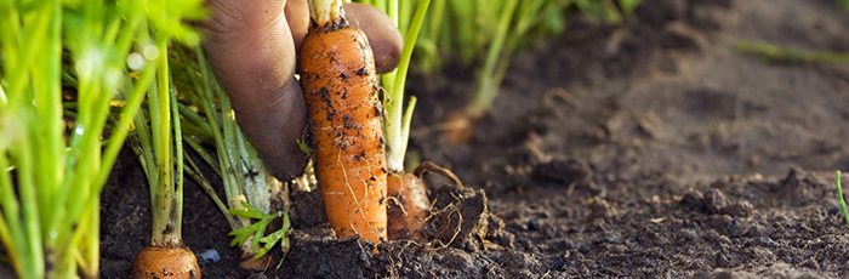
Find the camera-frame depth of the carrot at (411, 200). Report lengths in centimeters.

I'd estimate 36.2 centimeters.

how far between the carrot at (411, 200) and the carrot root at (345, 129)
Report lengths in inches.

About 2.0 inches, straight-line.

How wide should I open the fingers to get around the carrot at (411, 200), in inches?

Approximately 0.8 inches.

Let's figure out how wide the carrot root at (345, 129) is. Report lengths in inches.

Maybe 1.2 inches.

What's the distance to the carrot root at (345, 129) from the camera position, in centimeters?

I'd estimate 33.4 centimeters.

